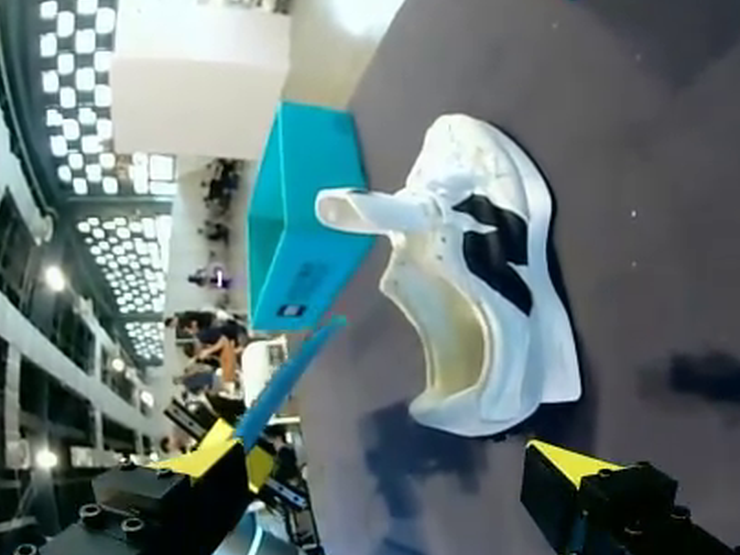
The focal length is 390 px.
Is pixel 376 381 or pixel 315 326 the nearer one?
pixel 376 381

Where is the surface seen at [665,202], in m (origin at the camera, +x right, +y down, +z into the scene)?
(0.192, -0.054, 0.194)

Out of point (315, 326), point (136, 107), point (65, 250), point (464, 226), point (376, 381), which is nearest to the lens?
point (464, 226)

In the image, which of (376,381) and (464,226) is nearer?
(464,226)

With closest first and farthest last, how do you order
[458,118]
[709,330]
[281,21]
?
[709,330], [458,118], [281,21]

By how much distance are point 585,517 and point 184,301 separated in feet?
24.86

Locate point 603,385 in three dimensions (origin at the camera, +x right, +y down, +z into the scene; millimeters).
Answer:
(168, 75, 233)

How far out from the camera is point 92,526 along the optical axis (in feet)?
0.17

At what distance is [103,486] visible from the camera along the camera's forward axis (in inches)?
2.58

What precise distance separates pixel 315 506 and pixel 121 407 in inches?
301.49

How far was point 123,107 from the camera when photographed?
180.34 inches

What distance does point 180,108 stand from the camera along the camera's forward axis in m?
4.95

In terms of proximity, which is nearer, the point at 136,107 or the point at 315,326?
the point at 315,326

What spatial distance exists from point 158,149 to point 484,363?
258.78 inches

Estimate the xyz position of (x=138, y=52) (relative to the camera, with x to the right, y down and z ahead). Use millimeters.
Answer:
(-3361, -3326, 4142)

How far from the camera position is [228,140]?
5.63 meters

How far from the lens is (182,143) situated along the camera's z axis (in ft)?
17.78

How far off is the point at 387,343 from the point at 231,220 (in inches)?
291.46

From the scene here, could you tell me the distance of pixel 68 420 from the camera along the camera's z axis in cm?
533.0

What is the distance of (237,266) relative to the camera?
6.79 meters

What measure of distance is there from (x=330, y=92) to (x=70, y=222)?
6.33 m

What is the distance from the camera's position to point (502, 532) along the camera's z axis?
0.988ft

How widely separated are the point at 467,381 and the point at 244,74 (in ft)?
18.99
